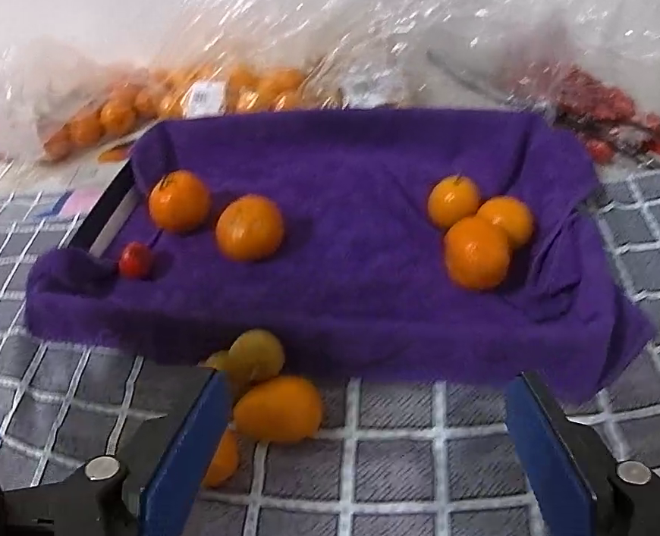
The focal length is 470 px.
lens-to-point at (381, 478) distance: 19 cm.
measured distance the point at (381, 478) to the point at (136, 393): 14 cm.
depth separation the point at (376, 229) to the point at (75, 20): 16 cm.
